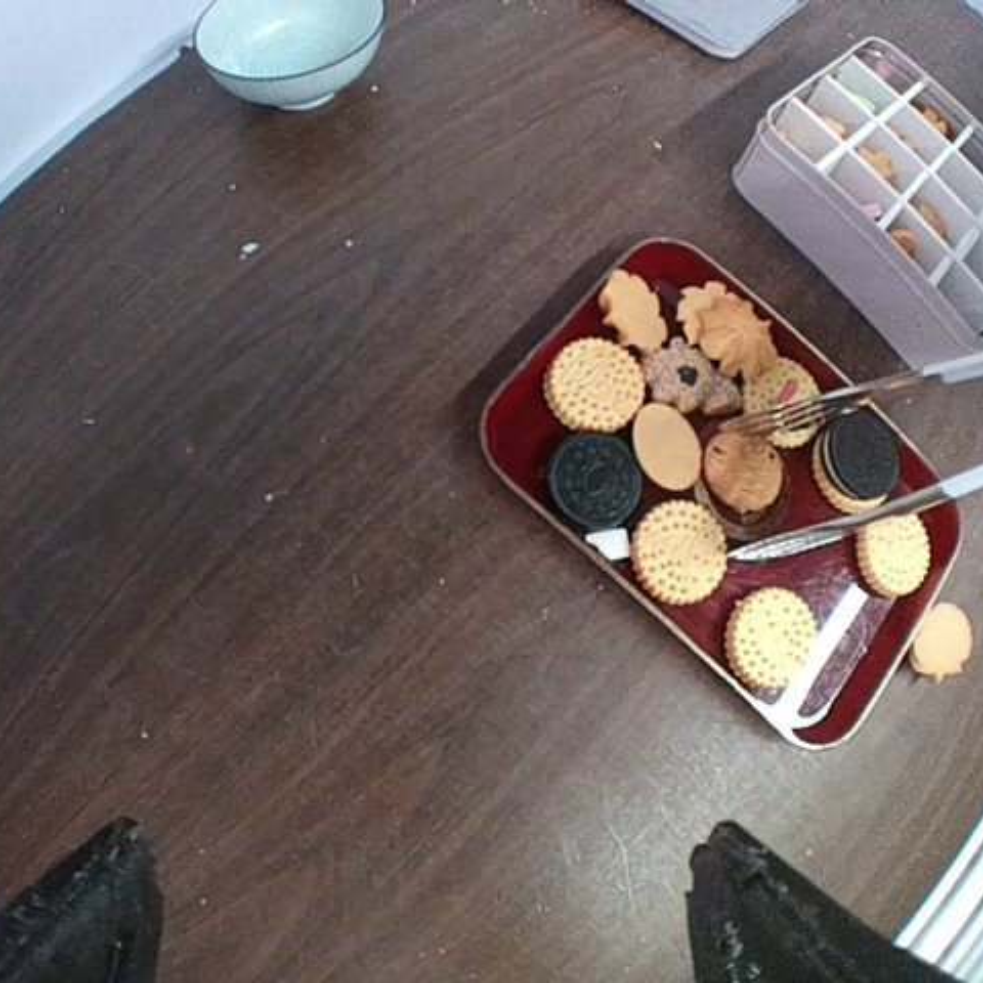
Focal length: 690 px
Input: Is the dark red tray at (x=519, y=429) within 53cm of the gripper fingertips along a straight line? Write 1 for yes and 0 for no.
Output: 1
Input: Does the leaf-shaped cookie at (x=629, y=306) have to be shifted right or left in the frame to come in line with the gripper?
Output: Left
